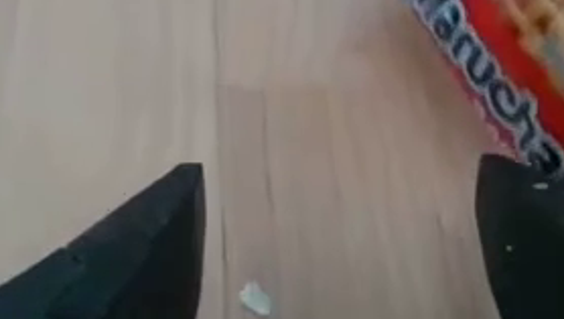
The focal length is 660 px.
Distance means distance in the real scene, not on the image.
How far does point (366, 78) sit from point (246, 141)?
0.028 metres

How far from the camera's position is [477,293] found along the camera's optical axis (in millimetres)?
116

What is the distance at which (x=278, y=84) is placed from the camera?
13.6cm

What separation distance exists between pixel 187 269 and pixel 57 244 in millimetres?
41

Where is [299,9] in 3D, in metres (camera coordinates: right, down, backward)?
(0.004, -0.034, -0.145)

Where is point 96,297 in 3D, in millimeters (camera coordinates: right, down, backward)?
(-18, 13, -65)

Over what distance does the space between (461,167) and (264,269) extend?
0.137 ft

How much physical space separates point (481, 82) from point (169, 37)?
68mm

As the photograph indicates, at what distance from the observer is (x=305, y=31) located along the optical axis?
14.2 centimetres

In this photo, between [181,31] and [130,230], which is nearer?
[130,230]

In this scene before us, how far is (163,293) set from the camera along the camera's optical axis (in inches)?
3.19

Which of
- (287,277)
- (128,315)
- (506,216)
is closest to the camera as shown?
(128,315)

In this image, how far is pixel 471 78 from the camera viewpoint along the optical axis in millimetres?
110

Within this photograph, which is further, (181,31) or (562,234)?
(181,31)

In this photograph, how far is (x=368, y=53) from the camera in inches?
5.49

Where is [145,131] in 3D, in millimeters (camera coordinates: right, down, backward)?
(-28, -6, -132)

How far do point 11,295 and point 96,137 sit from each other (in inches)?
2.74

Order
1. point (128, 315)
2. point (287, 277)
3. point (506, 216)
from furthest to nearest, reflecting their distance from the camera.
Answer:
point (287, 277), point (506, 216), point (128, 315)

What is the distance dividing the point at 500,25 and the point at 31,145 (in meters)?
0.091

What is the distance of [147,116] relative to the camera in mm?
134

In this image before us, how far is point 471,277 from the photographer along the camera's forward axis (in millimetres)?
117

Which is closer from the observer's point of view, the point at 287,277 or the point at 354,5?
the point at 287,277

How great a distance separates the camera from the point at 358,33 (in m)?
0.142
